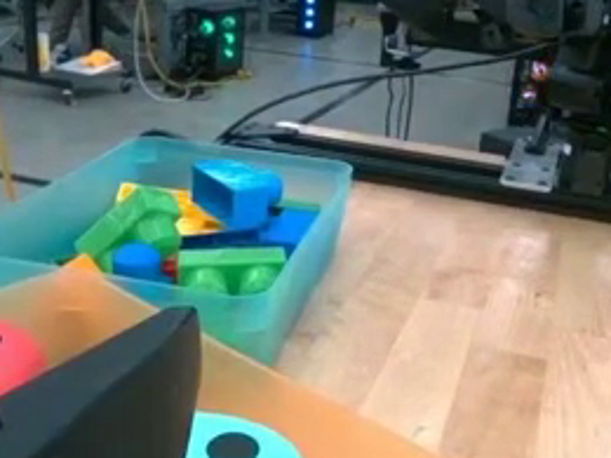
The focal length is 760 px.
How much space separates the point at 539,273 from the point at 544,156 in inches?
9.47

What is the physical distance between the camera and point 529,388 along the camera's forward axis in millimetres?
441

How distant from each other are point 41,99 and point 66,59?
17.33 inches

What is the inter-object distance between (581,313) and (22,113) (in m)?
3.833

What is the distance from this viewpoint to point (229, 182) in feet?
1.810

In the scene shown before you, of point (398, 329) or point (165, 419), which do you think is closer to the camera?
point (165, 419)

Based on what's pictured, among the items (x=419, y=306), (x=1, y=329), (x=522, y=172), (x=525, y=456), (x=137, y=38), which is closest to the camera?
(x=1, y=329)

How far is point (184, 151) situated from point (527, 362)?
32.7 centimetres

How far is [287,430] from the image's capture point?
323mm

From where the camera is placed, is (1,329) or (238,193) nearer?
(1,329)

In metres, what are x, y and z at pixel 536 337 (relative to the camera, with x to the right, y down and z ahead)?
(0.154, 0.072, 0.497)

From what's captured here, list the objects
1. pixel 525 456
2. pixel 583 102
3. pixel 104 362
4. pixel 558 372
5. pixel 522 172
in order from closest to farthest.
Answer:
pixel 104 362 → pixel 525 456 → pixel 558 372 → pixel 583 102 → pixel 522 172

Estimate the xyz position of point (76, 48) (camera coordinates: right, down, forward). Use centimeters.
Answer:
(-138.4, -110.8, 472.8)

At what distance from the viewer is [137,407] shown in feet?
0.285

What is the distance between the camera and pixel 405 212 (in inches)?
27.43

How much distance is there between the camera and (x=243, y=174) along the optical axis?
564mm

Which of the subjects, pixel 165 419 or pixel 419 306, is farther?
pixel 419 306

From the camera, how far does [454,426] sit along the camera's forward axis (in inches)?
16.00

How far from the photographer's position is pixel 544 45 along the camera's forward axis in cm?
63.0

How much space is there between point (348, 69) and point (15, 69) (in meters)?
2.002

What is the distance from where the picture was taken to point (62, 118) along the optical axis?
3.890 meters

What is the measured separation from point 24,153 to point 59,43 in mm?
1540

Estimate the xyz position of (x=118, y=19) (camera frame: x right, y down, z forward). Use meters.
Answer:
(-1.130, -1.282, 4.711)
